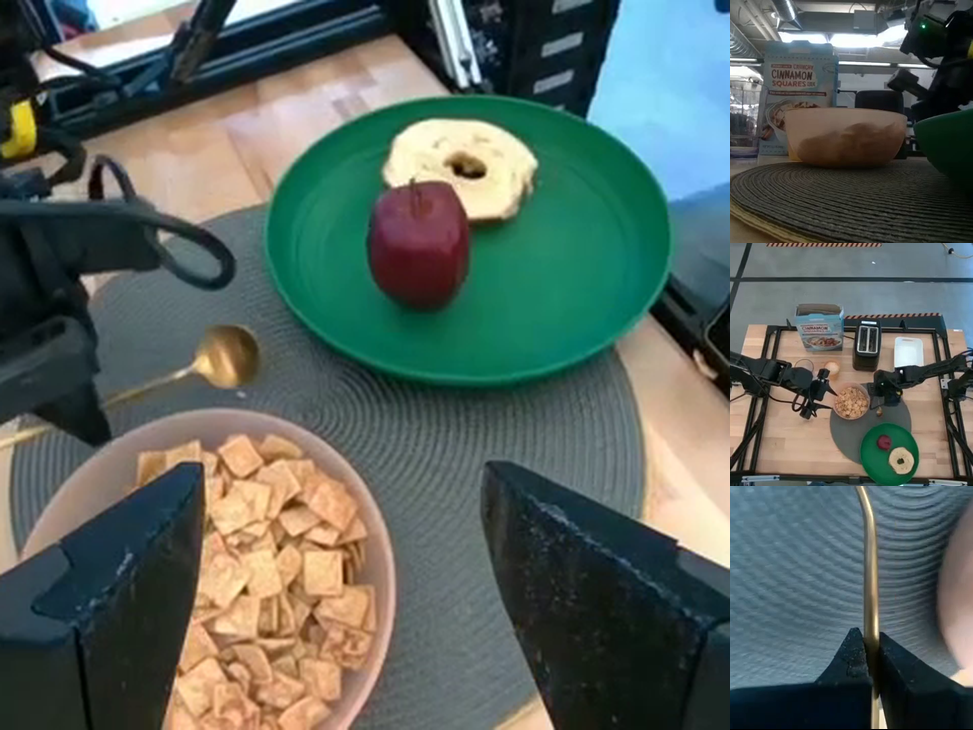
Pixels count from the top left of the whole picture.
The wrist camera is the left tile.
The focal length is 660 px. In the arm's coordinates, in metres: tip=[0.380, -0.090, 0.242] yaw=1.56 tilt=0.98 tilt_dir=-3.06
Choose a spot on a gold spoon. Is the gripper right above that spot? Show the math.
Gold spoon: pixel (226, 358)
Going straight down, the gripper lands at: (373, 698)
Gap right in the picture ≈ -0.077 m
Gap up in the picture ≈ 0.202 m
Picture right, in the arm's axes = (cos(yaw), sin(yaw)) = (cos(1.56), sin(1.56)) = (0.011, 1.000)
Picture up, in the arm's axes = (-sin(yaw), cos(yaw)) = (-1.000, 0.011)
Move = gap right · picture right + gap up · picture up = -0.077 · (0.011, 1.000) + 0.202 · (-1.000, 0.011) = (-0.203, -0.075) m
Goal = tip + move = (0.380, -0.090) + (-0.203, -0.075) = (0.177, -0.165) m
Length of the move = √((-0.203)² + (-0.075)²) = 0.216 m
Lined up (within 0.02 m)? 0.216 ≥ 0.02, so no
